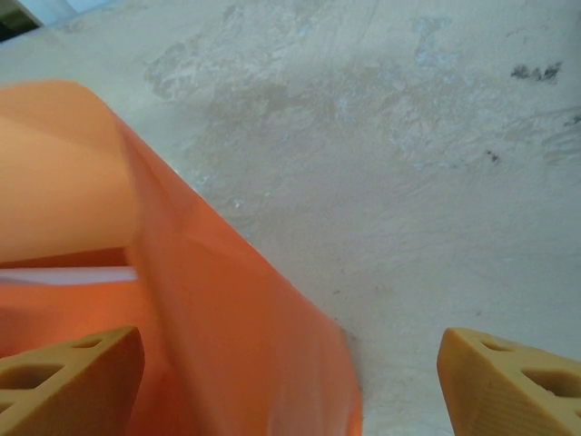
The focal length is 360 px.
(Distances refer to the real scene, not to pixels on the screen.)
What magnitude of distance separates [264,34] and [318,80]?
89mm

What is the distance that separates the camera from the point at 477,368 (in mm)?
76

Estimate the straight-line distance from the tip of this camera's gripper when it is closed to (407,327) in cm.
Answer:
15.0

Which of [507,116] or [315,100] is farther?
[315,100]

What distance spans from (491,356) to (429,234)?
171 mm

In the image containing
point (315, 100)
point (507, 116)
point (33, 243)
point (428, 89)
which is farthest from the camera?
point (315, 100)

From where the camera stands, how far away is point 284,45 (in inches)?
13.32

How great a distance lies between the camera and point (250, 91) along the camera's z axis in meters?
0.331

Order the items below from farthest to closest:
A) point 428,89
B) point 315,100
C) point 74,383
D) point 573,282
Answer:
point 315,100 > point 428,89 > point 573,282 > point 74,383

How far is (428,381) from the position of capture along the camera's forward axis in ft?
0.679

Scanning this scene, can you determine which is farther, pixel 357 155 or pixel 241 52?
pixel 241 52

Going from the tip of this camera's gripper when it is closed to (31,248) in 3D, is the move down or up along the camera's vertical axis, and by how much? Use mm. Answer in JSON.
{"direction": "up", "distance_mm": 21}

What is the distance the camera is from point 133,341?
0.091 m

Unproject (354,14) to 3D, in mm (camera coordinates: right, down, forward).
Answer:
(61, -185, 327)

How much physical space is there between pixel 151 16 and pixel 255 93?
0.675 ft

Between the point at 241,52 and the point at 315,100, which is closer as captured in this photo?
the point at 315,100

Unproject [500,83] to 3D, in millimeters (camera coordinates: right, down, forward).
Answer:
(156, -97, 260)

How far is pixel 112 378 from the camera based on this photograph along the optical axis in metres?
0.081

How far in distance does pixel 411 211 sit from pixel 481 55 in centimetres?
13.8

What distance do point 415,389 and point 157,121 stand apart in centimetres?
31.8

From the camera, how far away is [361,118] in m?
0.284

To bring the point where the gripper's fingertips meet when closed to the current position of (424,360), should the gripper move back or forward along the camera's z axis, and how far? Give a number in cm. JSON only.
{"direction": "forward", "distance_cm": 11.8}

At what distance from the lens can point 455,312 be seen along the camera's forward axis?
0.216 meters

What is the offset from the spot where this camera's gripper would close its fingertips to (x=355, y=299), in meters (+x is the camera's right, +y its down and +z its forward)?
(0.044, 0.021, 0.142)

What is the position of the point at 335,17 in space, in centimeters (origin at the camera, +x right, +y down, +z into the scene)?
(4.4, -18.5, 33.3)

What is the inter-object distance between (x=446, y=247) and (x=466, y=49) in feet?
0.535

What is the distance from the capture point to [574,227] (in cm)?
21.3
